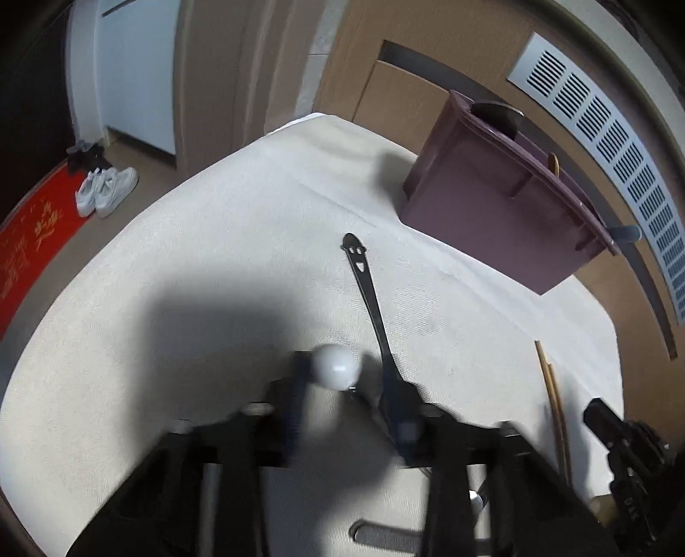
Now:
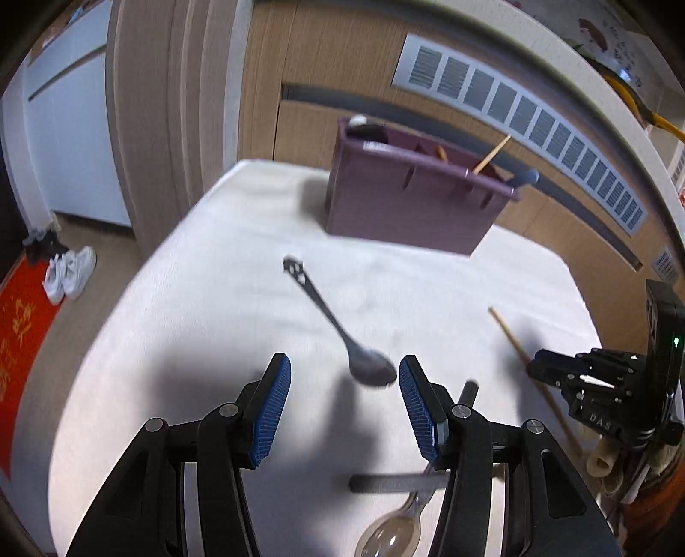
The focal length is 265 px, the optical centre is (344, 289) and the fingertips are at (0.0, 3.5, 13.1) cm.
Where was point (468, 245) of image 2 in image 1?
[545, 283]
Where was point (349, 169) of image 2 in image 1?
[456, 151]
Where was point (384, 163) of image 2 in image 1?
[499, 158]
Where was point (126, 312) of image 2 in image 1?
[138, 235]
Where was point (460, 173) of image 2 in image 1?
[575, 201]
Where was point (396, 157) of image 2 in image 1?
[516, 157]
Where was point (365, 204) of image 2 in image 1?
[460, 198]
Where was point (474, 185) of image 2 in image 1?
[585, 221]
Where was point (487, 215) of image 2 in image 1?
[578, 259]
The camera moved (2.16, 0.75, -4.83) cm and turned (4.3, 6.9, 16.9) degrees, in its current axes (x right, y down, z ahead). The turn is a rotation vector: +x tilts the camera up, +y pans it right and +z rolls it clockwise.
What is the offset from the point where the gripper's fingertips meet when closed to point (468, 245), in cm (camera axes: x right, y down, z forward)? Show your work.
Match in image 1: (545, 283)
Lens distortion: too large to triangulate
Depth by eye ≈ 27.9 cm
Right of the camera ≈ 14.4 cm
Down from the camera ≈ -5.1 cm
From the fingertips = (right, down, depth) - fingertips = (14.4, -5.1, 27.9) - (0.0, 3.5, 13.1) = (14.4, -8.6, 14.8) cm
If I closed now, would that point be between the fingertips? no
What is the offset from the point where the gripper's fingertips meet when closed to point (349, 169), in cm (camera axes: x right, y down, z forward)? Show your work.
Match in image 1: (456, 151)
Lens distortion: too large to triangulate
Depth by eye ≈ 19.9 cm
Right of the camera ≈ 0.5 cm
Down from the camera ≈ -9.8 cm
From the fingertips = (right, down, depth) - fingertips = (0.5, -9.8, 19.9) - (0.0, 3.5, 13.1) = (0.5, -13.3, 6.8) cm
If I closed now, would that point be between the fingertips? no
